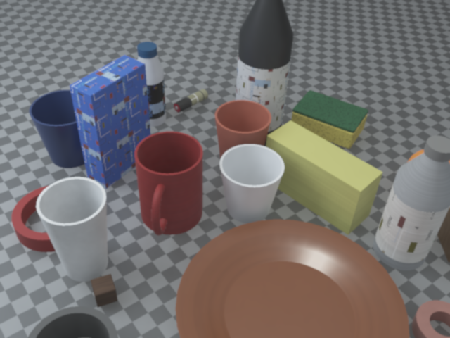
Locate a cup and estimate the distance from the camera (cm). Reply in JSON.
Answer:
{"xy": [58, 136], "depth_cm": 72.6}

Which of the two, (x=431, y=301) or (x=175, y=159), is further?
(x=175, y=159)

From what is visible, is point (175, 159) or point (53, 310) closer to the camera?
point (53, 310)

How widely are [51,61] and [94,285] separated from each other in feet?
1.853

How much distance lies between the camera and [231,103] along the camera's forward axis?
2.477ft

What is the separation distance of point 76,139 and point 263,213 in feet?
0.937

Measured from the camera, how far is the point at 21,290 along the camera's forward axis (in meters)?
0.618

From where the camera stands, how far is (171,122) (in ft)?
2.865

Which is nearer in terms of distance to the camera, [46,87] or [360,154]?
[360,154]

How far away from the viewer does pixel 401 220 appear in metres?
0.611

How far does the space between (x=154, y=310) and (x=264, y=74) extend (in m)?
0.349

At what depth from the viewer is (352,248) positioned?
65.8 centimetres

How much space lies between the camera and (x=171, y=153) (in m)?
0.702

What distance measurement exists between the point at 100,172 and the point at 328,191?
1.036ft

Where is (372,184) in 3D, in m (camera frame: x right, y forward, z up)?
(0.189, 0.667, -0.020)

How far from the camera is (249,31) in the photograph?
0.703 meters

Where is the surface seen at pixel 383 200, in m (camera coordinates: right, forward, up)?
(0.229, 0.752, -0.045)

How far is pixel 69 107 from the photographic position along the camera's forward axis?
2.594 feet
